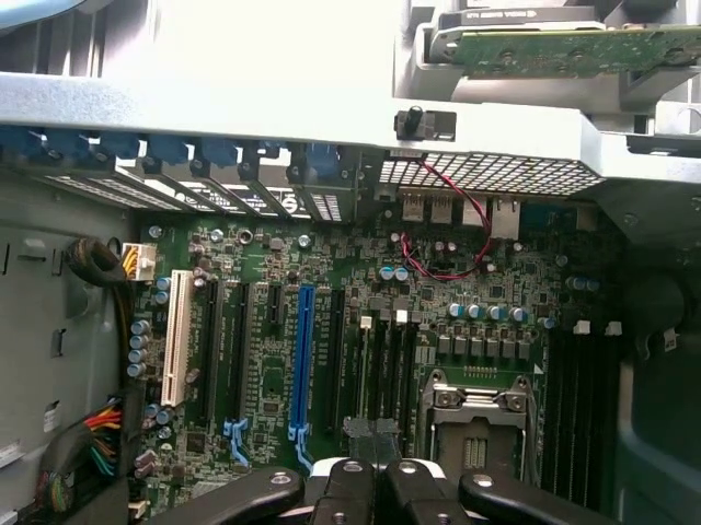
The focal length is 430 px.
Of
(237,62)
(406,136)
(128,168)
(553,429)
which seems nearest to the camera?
(406,136)

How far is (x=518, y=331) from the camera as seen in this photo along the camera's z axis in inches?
11.16

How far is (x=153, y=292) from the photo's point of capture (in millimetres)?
287

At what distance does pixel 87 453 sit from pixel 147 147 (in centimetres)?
18.3

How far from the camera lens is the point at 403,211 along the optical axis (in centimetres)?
27.2

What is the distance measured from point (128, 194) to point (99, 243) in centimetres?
3.7

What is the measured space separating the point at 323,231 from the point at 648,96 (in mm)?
244

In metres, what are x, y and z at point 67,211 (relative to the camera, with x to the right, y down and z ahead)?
(-0.150, -0.030, 0.226)

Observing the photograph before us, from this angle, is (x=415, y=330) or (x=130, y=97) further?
(x=415, y=330)

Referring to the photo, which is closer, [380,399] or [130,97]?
[130,97]

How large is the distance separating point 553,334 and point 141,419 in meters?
0.27

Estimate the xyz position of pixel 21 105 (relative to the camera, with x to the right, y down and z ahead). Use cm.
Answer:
(-10.7, -5.3, 13.9)

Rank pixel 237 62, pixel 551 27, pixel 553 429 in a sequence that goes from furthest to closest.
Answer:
1. pixel 237 62
2. pixel 553 429
3. pixel 551 27

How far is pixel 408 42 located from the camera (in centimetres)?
30.0

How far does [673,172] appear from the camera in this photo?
6.01 inches

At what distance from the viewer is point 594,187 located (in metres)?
0.23

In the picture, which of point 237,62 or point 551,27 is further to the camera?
point 237,62

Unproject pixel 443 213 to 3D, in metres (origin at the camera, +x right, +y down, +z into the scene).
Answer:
(0.059, -0.034, 0.272)

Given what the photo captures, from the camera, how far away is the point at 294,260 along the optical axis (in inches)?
11.33

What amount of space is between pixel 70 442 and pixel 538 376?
278mm

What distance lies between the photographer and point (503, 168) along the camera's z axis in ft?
0.67

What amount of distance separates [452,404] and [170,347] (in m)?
0.18

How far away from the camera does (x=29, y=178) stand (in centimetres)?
19.8
